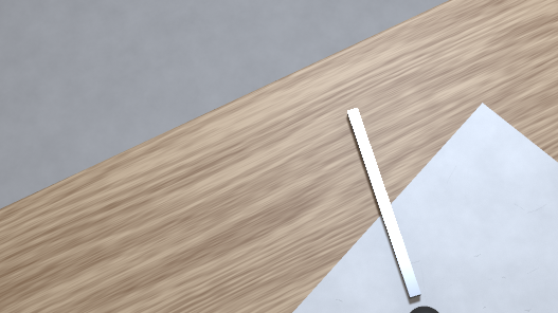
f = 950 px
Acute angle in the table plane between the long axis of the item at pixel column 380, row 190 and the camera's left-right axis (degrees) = 74
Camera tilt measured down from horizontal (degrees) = 71
